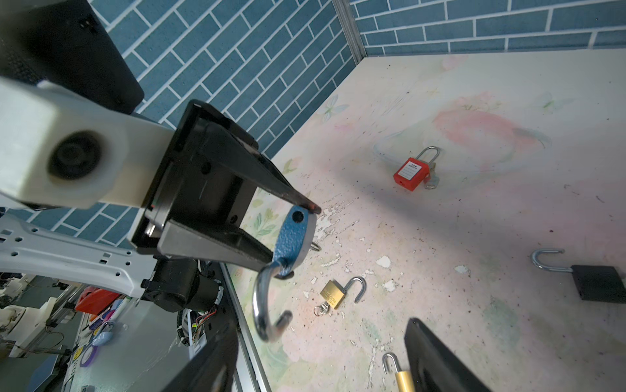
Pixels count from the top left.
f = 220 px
Query: quick check: the red padlock at (414, 170) left or right of the tool tip
Result: Confirmed: right.
Query: do i go right to grab the brass padlock at (403, 376)?
Result: Yes
Query: How much further along its pointing direction must the tool tip go to reach the level of the brass padlock at (403, 376), in inches?
Result: Something like 3.2 inches.
